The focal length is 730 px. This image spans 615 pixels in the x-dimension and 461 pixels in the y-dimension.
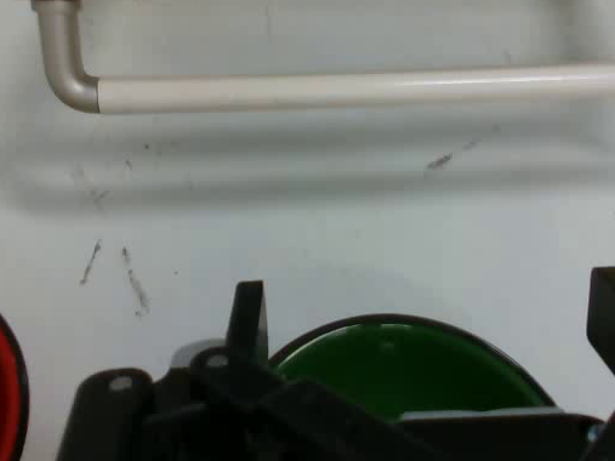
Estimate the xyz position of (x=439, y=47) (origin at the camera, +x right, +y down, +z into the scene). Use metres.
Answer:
(0.094, -0.130, 0.519)

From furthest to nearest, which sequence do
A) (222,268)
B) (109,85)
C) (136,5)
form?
(136,5) > (222,268) > (109,85)

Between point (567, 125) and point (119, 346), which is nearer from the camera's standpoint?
point (119, 346)

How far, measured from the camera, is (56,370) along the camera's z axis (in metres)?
0.365

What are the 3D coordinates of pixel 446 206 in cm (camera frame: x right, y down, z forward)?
(8.4, -1.4, 44.0)

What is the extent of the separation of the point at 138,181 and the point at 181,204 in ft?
0.100

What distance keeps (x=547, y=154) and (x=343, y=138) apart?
0.429 ft

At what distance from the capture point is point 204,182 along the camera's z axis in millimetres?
437

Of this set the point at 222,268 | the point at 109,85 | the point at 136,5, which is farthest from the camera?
the point at 136,5

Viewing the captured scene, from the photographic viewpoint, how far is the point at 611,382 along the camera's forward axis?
0.384m

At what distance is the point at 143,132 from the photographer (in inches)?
17.88

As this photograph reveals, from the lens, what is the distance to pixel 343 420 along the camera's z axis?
0.354 feet

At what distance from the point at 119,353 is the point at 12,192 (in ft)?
0.404

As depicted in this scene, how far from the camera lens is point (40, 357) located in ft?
1.208

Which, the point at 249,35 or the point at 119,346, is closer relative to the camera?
the point at 119,346

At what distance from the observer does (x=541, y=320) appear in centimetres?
40.1

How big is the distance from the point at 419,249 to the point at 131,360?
0.555 ft

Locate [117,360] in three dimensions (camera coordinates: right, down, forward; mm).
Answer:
(-95, 65, 369)

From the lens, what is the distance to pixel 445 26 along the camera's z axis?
53.2cm

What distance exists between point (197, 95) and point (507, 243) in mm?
209

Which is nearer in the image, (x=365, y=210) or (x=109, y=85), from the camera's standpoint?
(x=109, y=85)

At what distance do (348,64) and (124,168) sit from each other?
17.0 cm

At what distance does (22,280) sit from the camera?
39.1 cm
